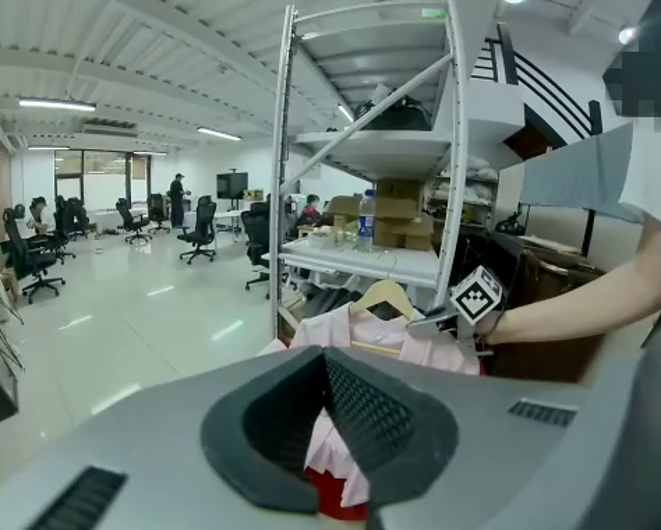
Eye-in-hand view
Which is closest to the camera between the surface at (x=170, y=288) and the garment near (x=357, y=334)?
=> The garment near (x=357, y=334).
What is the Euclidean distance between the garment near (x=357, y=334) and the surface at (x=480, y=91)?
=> Approximately 427 cm.
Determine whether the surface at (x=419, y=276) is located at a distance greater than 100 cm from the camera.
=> No.
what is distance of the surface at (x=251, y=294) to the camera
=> Approximately 305 cm.
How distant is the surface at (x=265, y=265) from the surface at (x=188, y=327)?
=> Approximately 135 cm.
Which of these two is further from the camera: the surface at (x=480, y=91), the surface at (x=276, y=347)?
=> The surface at (x=480, y=91).
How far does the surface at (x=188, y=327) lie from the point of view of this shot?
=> Approximately 213 cm.
